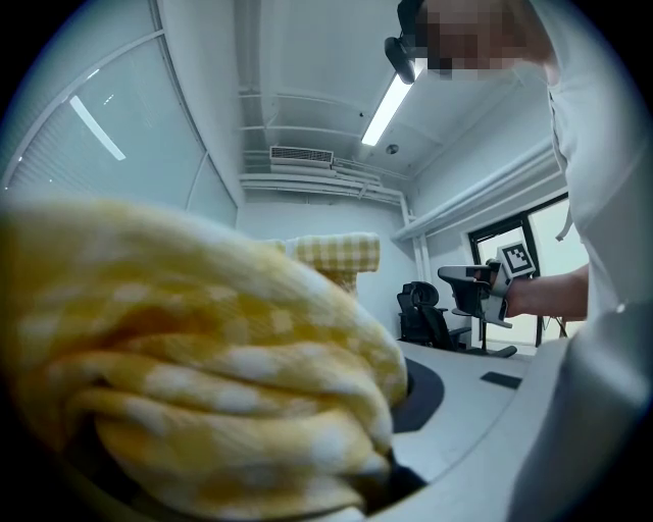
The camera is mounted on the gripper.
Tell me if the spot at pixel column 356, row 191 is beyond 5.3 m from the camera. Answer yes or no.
No
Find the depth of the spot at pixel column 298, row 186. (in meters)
2.37 m
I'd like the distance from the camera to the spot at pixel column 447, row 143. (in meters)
1.83 m
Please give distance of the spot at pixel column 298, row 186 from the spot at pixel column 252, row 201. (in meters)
0.91 m
